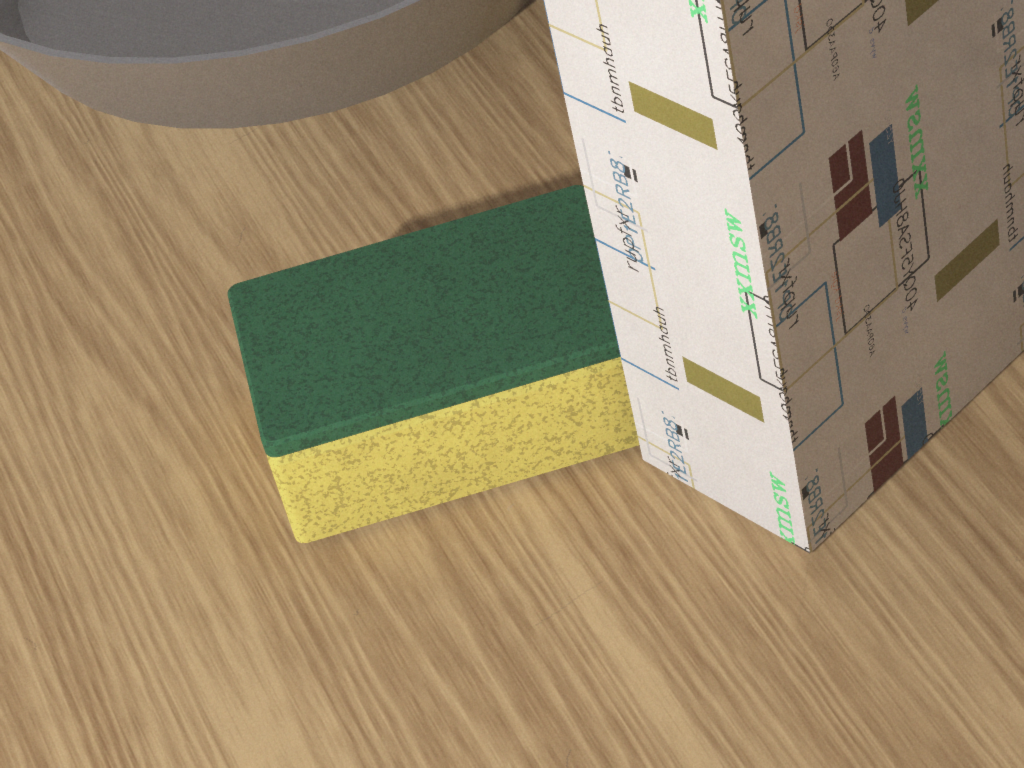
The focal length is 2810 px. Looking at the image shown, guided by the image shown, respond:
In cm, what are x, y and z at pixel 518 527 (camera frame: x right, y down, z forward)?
(0.2, 3.7, 72.9)

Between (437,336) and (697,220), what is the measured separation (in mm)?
107

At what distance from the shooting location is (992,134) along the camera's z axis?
68.5 centimetres

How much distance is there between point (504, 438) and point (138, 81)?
191mm

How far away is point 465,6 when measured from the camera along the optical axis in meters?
0.849

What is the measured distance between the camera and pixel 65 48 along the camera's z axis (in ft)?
2.997

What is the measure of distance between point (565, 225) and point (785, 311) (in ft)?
0.374

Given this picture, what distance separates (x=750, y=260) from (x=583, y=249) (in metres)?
0.109

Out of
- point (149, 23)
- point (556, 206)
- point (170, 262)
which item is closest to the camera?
point (556, 206)

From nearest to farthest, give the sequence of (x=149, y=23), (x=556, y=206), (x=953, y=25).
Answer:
1. (x=953, y=25)
2. (x=556, y=206)
3. (x=149, y=23)

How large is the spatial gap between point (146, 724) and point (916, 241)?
226 millimetres

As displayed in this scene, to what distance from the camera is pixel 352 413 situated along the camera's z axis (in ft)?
2.340

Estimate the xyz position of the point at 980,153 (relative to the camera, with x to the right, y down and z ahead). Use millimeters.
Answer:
(114, -56, 685)

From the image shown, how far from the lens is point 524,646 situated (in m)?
0.700

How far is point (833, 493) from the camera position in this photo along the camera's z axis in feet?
2.297

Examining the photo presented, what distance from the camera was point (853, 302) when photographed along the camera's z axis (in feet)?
2.200

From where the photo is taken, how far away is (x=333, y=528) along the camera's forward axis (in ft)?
2.412

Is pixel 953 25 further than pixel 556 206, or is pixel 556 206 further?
pixel 556 206

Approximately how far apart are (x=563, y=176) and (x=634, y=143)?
0.184m

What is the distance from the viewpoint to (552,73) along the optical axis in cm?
86.4

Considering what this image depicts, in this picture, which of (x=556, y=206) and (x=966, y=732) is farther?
(x=556, y=206)

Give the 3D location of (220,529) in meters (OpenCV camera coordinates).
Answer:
(-0.078, 0.039, 0.749)
